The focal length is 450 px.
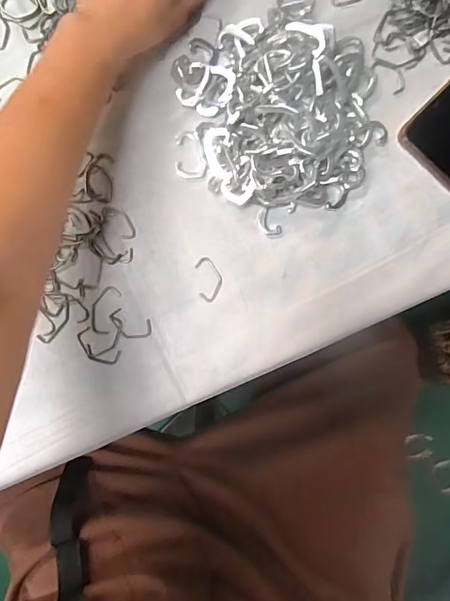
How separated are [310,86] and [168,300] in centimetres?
20.0

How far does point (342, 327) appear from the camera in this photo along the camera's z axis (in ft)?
1.266

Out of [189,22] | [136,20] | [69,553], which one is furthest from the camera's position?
[69,553]

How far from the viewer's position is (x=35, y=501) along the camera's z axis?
460 mm

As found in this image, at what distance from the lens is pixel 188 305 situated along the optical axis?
37.5 cm

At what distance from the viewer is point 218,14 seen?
0.371 m

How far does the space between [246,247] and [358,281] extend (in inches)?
3.90

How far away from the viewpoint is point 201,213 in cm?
37.3

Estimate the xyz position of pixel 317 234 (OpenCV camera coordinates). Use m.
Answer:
(0.077, -0.056, 0.381)

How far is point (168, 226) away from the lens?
14.69 inches

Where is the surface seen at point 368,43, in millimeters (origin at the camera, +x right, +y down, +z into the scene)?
(121, -217, 377)

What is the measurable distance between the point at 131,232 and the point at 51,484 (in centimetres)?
27.5

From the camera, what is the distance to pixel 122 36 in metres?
0.310

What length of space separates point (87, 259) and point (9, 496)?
0.290 metres

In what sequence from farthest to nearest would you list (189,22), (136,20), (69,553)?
(69,553)
(189,22)
(136,20)

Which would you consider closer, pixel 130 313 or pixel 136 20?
pixel 136 20

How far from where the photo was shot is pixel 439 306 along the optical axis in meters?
1.116

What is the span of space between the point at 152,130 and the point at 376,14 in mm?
212

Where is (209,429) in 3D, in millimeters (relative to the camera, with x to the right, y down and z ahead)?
(-18, 145, 522)

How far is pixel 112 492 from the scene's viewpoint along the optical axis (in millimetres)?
467

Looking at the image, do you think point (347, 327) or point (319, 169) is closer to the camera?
point (319, 169)

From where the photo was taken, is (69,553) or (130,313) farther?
(69,553)

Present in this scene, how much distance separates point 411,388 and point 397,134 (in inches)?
12.27
